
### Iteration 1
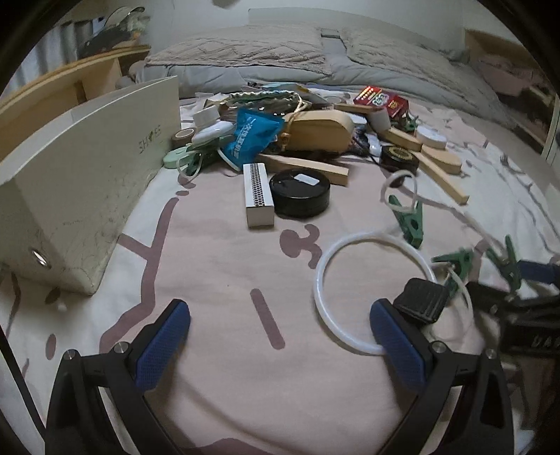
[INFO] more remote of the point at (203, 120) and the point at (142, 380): The point at (203, 120).

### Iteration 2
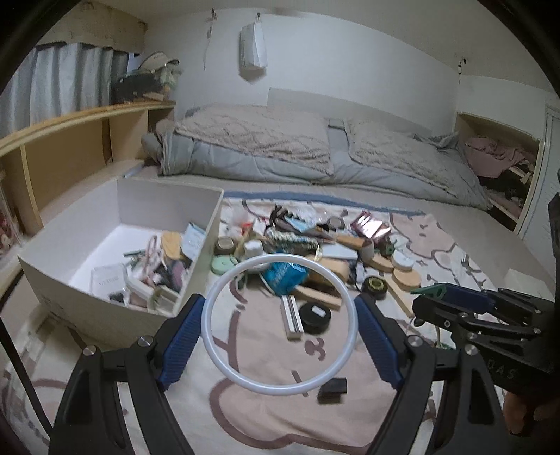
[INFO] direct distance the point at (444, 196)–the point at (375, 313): 1186 millimeters.
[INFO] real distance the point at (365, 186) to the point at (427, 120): 928 millimeters.
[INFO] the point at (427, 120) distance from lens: 1145 millimeters.
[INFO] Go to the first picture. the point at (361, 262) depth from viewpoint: 130 millimeters.

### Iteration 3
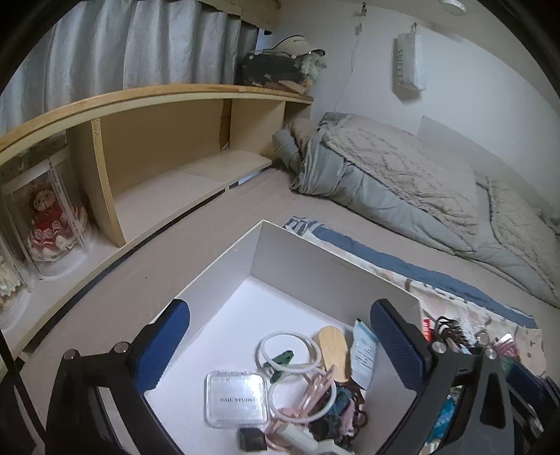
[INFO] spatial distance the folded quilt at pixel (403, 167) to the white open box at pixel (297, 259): 575 millimeters.
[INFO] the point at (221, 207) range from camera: 554 millimeters.
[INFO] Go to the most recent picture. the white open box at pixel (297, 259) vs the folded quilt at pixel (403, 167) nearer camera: The white open box.
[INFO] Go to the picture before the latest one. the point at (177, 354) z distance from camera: 67 millimeters.

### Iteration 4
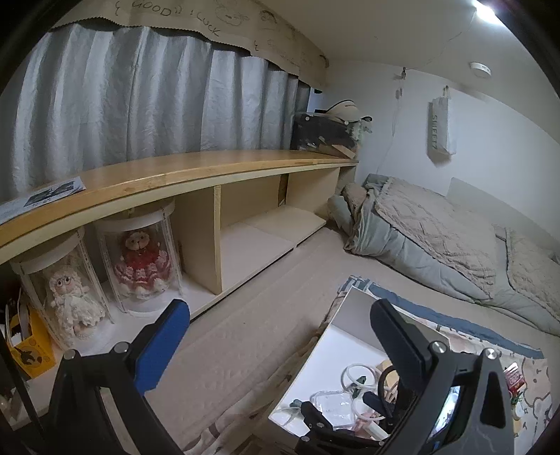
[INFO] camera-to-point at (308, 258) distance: 717 millimeters.

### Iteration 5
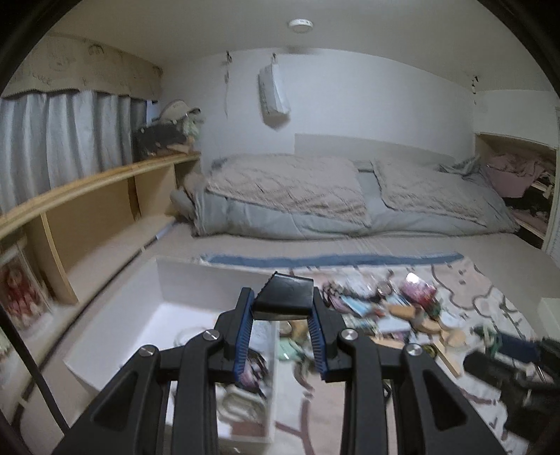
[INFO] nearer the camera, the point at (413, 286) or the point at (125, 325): The point at (125, 325).
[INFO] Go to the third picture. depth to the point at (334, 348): 261 millimeters.

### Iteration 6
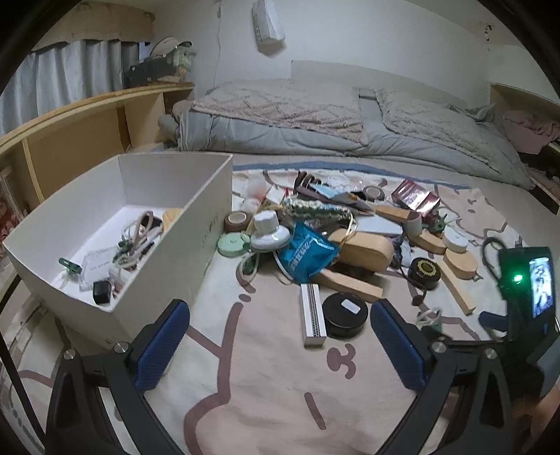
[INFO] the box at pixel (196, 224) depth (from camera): 214 millimeters.
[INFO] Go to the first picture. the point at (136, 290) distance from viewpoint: 120 millimeters.
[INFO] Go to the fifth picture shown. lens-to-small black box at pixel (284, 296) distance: 100 millimeters.
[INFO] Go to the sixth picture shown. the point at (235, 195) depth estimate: 445 millimeters.
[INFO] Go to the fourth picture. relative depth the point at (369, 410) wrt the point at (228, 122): -431 millimeters.
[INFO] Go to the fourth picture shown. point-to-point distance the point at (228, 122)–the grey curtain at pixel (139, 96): 342 millimeters.
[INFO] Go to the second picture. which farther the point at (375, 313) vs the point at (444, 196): The point at (444, 196).
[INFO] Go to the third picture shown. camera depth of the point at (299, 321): 313 millimeters.
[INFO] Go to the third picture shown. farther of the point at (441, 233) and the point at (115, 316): The point at (441, 233).
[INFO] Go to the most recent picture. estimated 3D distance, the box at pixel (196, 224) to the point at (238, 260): 95 millimeters.
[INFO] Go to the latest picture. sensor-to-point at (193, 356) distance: 168 millimeters.
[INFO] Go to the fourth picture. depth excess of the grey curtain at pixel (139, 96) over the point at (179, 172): 116 millimeters.
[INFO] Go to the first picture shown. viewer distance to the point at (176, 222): 164 millimeters.
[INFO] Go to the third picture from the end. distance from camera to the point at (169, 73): 432 millimeters.
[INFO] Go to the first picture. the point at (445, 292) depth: 86 millimeters.
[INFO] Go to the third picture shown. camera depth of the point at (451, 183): 625 millimeters.
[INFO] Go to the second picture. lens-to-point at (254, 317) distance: 287 millimeters.
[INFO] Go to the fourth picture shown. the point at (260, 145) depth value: 888 millimeters.
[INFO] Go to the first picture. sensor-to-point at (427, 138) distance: 241 millimeters.
